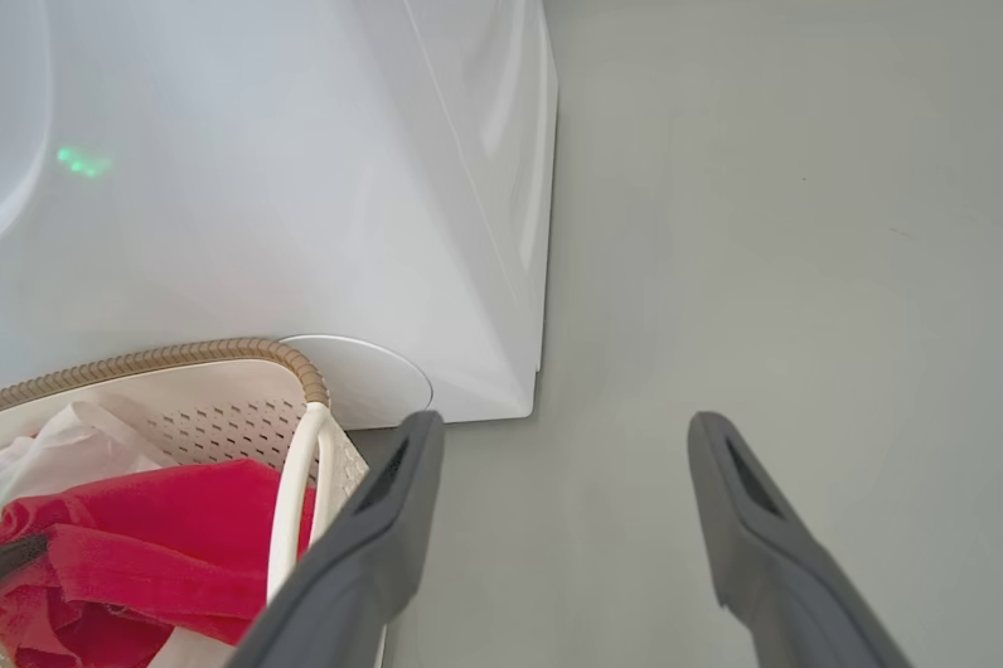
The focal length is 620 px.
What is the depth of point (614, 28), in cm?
70.4
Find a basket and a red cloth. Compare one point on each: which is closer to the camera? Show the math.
Basket: pixel (223, 401), depth ≈ 37.5 cm
Red cloth: pixel (150, 565), depth ≈ 28.8 cm
Compare the depths: 28.8 < 37.5
Closer: red cloth
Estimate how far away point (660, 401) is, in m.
0.414
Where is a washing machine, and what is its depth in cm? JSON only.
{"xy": [156, 120], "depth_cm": 23.7}
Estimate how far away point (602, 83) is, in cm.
64.5
